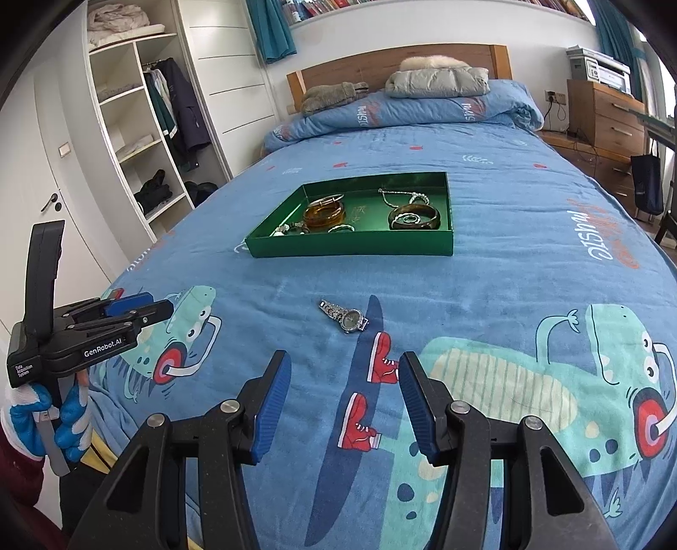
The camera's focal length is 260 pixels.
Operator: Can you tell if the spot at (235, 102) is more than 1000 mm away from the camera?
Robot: yep
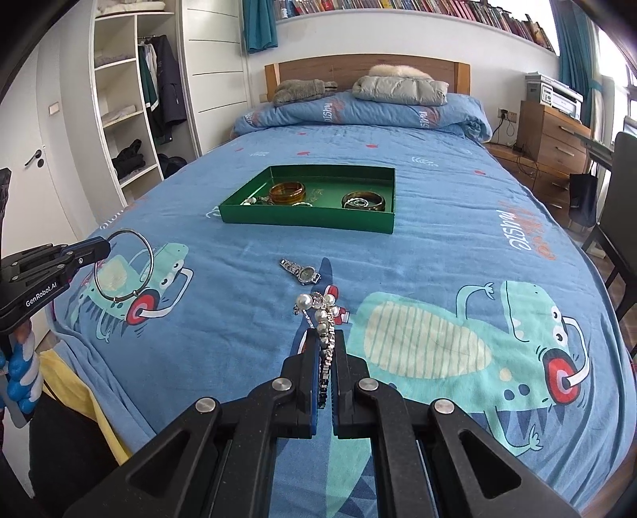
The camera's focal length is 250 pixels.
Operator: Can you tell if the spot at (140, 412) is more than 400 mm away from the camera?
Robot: nope
